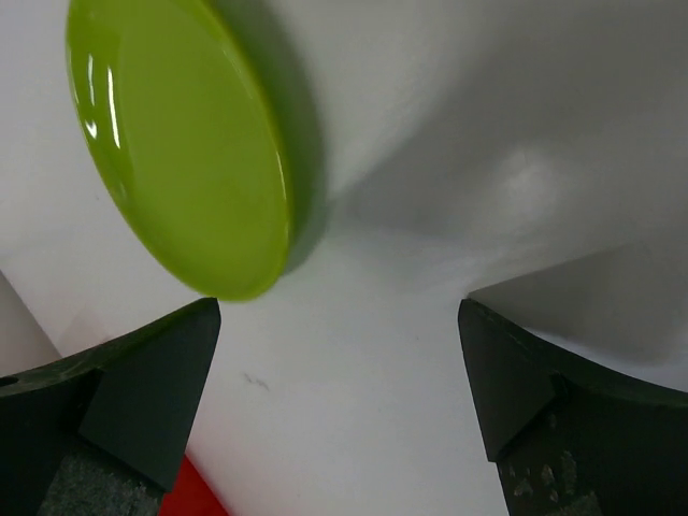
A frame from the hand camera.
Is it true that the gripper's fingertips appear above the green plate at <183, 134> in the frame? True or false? false
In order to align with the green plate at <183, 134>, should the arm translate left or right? left
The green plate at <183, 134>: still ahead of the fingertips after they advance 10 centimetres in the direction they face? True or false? false
